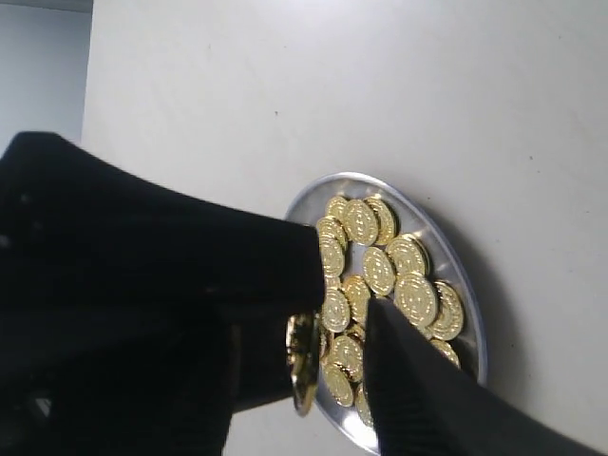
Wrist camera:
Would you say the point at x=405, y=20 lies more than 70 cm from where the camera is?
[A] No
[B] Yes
A
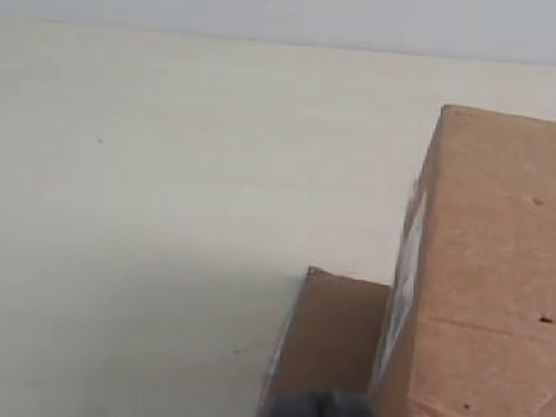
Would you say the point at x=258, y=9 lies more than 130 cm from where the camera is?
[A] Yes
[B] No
B
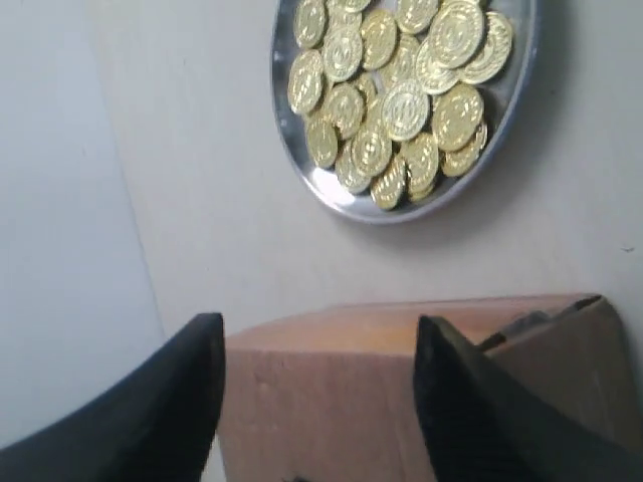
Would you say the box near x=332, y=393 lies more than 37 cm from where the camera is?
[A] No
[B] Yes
A
